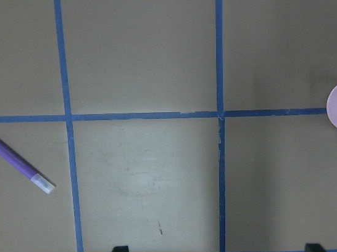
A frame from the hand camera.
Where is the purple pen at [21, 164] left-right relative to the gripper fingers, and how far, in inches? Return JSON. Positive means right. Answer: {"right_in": -11.3}
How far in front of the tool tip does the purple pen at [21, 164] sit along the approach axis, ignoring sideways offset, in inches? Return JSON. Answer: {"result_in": 11.6}
